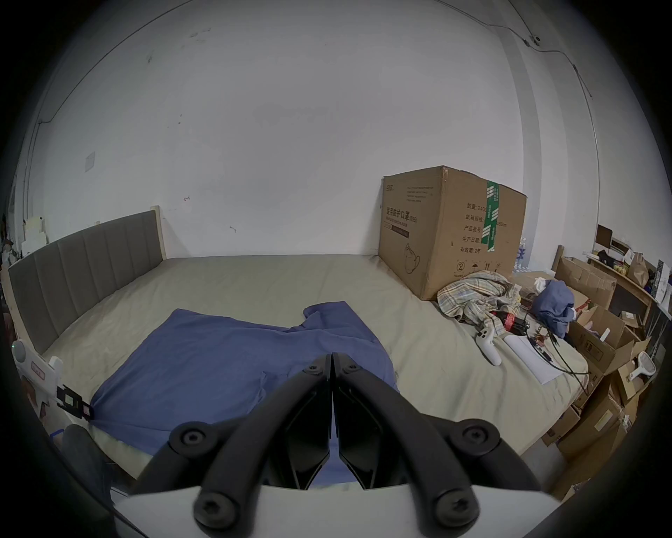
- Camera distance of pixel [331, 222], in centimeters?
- 117.2 cm
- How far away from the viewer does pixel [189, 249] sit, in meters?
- 1.109 m
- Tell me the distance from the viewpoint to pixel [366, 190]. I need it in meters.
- 1.122 m
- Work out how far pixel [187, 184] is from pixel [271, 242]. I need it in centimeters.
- 70.1 cm
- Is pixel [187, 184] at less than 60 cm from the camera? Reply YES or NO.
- NO
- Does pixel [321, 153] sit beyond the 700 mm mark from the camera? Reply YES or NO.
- YES
